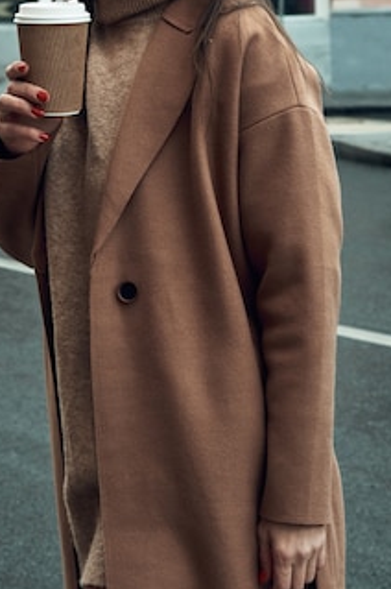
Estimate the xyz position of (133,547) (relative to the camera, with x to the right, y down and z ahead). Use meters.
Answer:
(-0.09, 0.37, 2.76)

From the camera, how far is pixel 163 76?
2.79m

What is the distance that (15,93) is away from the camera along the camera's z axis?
2724 millimetres

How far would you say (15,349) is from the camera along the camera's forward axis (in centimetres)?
855

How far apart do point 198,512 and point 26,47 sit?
706 millimetres

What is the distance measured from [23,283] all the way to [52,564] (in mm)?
4960

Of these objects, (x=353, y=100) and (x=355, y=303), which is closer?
(x=355, y=303)

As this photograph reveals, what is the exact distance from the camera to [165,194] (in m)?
2.75

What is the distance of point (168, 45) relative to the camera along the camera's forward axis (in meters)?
2.81

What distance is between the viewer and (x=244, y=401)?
274 cm

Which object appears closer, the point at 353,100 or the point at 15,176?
the point at 15,176

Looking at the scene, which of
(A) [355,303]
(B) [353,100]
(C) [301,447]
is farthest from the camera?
(B) [353,100]

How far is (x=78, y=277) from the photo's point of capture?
288 centimetres

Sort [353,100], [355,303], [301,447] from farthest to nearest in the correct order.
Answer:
[353,100] > [355,303] > [301,447]

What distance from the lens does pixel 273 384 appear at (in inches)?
107

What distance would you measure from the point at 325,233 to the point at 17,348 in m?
5.95

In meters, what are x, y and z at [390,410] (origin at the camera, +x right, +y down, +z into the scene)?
(0.75, 0.45, 7.37)

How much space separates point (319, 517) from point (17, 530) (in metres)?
3.23

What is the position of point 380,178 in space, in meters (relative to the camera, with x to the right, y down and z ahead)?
(1.58, -0.99, 16.20)

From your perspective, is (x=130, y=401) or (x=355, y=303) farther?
(x=355, y=303)

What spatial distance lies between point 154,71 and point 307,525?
70cm

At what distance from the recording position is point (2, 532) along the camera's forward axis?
19.2ft

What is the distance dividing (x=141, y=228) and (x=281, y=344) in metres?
0.26
